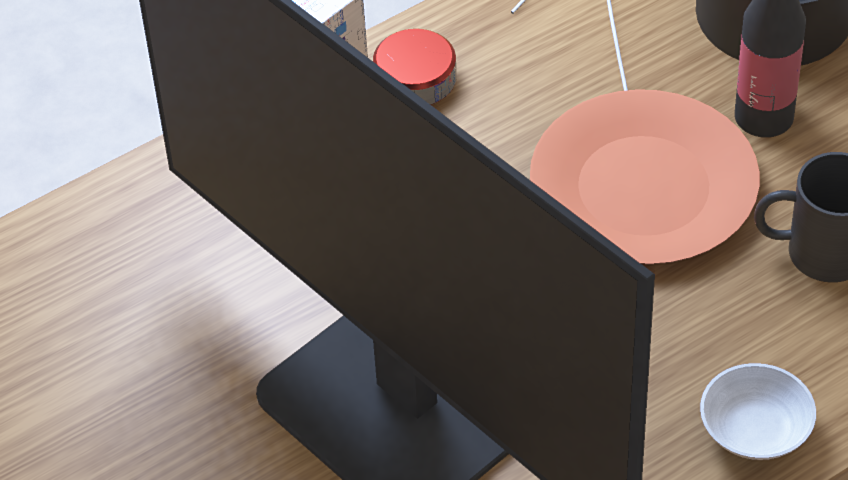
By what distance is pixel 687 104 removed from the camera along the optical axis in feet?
8.008

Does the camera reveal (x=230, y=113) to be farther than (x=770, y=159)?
No

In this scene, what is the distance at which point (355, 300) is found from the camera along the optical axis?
214.7cm

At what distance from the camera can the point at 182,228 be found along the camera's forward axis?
2.387m

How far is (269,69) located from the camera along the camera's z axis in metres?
2.006

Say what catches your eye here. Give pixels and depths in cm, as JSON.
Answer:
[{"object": "monitor", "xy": [404, 259], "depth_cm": 202.0}, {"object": "mug", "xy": [815, 218], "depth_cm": 225.5}]

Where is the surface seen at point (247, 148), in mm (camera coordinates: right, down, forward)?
(-155, -80, 2134)

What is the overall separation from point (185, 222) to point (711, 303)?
0.520 meters

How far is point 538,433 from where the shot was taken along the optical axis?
79.43 inches

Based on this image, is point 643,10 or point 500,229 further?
point 643,10

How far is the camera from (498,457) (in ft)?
7.195

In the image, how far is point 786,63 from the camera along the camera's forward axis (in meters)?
2.354

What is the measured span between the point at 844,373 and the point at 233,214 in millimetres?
584

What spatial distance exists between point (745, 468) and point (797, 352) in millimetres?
141

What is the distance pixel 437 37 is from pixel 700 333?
43.6cm

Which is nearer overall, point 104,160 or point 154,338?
point 154,338

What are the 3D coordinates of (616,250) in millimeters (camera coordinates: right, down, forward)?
(138, 8, 1749)

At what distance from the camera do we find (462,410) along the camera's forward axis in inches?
83.05
